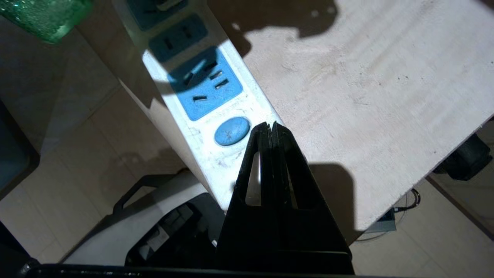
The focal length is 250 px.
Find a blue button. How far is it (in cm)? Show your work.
Location: (231, 131)
Endpoints: (217, 142), (247, 120)
Size in pixels = √((247 − 217)² + (142 − 120)²) = 37 px
Actual size ≈ 1.8 cm
Depth = focal length × actual size / size in pixels = 250 × 1.8 / 37 = 12.2 cm
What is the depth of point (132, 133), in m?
0.993
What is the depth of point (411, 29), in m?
0.126
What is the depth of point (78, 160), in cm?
100.9
